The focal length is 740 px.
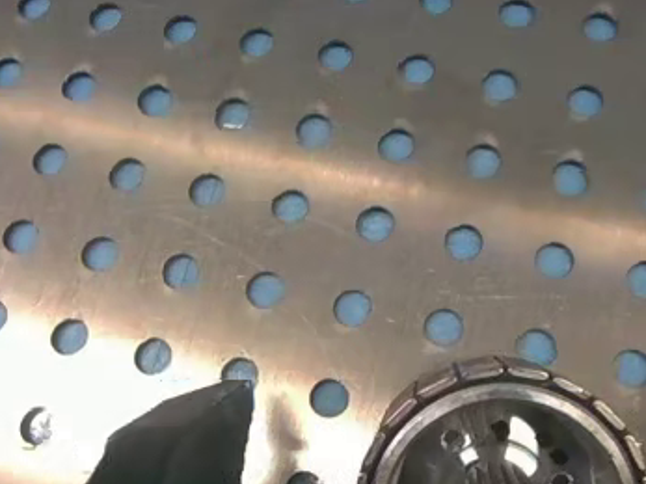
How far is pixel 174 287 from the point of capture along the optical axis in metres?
0.136

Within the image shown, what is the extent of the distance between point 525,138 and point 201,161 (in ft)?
0.201

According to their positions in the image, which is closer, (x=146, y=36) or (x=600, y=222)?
(x=600, y=222)

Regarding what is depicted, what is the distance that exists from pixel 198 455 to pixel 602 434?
5.3 centimetres

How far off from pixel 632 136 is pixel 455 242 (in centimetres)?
4.0

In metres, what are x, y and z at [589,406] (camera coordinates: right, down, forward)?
(0.036, 0.022, 0.096)

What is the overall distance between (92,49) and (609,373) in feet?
0.392

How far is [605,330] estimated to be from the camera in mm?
123

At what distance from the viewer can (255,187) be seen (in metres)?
0.142

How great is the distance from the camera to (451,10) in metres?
0.152

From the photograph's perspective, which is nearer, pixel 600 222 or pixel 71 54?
pixel 600 222

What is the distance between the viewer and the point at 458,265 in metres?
0.131

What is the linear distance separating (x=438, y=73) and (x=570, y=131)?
0.092 ft

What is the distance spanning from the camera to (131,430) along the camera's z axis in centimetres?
8.1

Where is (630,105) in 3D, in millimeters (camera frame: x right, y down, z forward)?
(59, -26, 139)

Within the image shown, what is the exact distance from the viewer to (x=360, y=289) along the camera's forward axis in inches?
5.16

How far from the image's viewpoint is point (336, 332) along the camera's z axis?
12.9 centimetres

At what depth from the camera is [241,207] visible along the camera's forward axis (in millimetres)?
141

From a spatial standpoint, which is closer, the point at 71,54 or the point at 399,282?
the point at 399,282

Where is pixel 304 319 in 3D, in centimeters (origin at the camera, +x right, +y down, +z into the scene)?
(-0.3, 1.4, 13.0)
